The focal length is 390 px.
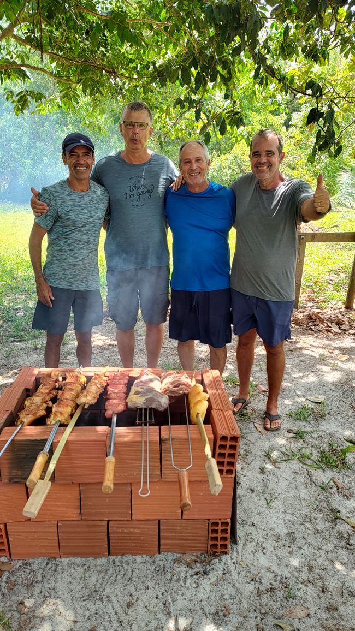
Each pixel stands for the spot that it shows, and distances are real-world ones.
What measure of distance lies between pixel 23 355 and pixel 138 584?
149 inches

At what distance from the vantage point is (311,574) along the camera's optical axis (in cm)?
238

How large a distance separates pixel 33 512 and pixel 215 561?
143 cm

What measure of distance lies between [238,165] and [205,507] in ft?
60.9

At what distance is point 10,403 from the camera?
2584mm

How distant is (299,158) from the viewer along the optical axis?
15.2 meters

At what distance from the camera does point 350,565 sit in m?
2.44

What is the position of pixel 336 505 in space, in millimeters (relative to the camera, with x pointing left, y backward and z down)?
(-1190, -2934, 1427)

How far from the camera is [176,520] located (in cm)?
243

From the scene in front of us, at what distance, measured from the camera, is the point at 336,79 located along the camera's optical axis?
240 inches

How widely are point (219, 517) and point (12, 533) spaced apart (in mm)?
1275

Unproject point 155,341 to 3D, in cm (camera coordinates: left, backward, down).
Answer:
(24, -434, 29)

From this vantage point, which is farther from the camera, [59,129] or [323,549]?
[59,129]

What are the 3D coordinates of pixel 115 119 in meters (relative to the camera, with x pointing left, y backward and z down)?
(0.94, -5.94, -2.97)

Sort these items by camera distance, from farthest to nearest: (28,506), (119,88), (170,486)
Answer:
(119,88), (170,486), (28,506)

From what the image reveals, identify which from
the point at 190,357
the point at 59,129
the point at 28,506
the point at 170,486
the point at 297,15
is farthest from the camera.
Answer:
the point at 59,129

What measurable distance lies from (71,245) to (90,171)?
0.69m

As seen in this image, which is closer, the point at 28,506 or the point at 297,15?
the point at 28,506

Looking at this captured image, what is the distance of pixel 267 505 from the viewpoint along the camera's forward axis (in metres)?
2.92

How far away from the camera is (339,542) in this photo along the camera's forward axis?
261cm

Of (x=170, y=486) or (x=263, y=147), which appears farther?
(x=263, y=147)

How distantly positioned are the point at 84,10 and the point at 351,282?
5845 millimetres

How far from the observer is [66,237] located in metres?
3.61
